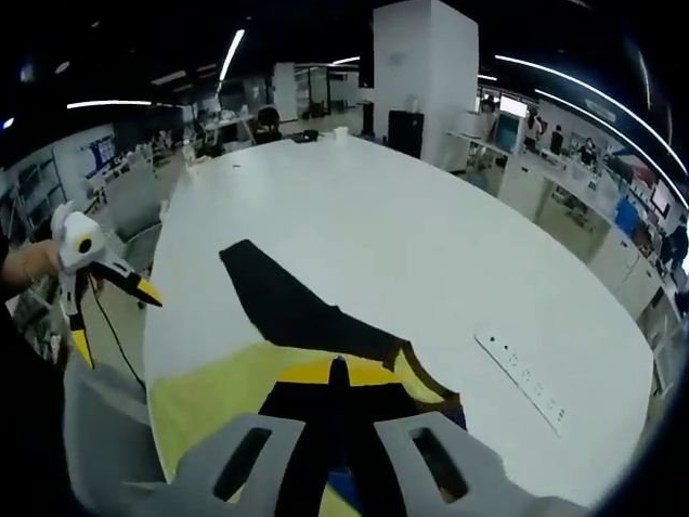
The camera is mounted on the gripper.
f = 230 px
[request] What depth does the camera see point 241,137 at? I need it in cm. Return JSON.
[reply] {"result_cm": 445.0}
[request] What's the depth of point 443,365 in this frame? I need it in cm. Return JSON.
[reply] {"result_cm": 30.4}
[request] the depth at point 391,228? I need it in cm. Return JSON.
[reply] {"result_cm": 57.7}
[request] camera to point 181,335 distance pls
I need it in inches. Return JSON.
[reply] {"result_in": 13.2}
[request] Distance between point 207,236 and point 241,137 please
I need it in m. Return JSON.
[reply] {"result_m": 5.190}
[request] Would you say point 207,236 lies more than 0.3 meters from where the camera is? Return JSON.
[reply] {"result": true}
